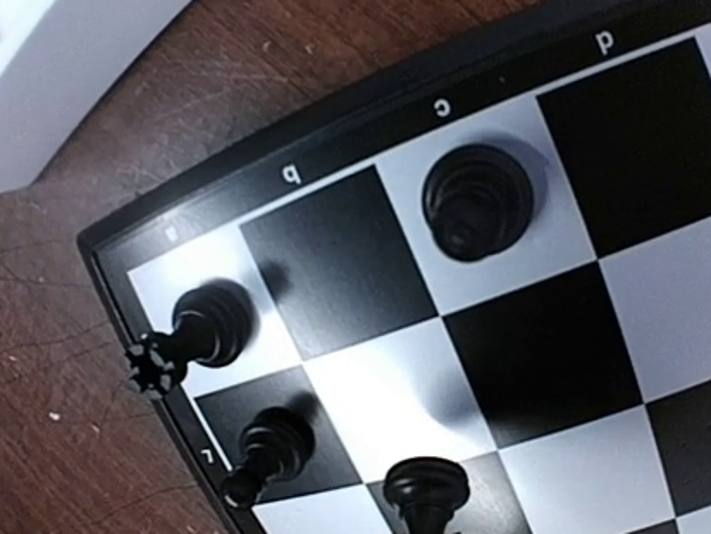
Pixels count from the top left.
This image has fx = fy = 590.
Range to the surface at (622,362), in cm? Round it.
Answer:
About 10 cm.
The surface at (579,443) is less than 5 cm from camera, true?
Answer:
No.
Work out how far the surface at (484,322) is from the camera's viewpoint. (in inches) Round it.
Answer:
About 4 in.
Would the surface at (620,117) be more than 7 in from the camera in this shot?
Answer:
No.
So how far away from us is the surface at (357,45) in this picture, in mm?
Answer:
About 118 mm.
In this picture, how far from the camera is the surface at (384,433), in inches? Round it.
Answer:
About 5 in.
